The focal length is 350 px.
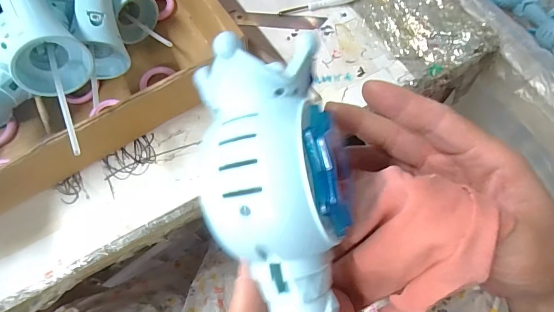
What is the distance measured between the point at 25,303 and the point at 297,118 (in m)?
0.281

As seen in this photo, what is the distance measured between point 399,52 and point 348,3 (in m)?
0.079

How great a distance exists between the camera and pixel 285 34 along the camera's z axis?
0.368m

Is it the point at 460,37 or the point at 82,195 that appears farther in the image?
the point at 460,37

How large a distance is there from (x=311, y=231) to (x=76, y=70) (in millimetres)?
222

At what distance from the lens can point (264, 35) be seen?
36.5 cm

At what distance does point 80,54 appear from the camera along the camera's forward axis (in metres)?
0.255

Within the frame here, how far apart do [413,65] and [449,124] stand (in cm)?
18.5

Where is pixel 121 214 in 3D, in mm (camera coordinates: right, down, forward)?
(-131, 49, 293)

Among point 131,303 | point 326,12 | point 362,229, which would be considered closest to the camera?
point 362,229

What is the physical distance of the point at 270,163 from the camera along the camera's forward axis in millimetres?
133

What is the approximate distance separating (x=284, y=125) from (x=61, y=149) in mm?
351

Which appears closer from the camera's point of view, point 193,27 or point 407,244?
point 407,244

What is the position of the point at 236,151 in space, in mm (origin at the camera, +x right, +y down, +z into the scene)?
(-16, -2, 138)

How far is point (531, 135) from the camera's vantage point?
379mm

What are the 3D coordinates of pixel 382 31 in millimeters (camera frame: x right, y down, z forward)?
(107, -127, 368)

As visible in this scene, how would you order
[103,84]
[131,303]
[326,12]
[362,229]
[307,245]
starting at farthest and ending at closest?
[131,303]
[326,12]
[103,84]
[362,229]
[307,245]

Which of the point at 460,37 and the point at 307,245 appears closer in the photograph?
the point at 307,245

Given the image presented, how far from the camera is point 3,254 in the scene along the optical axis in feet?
0.942

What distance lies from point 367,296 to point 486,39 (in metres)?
0.299

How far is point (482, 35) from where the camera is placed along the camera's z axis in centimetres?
36.0

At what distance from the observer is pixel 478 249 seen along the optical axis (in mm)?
153

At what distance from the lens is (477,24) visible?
36.4 centimetres
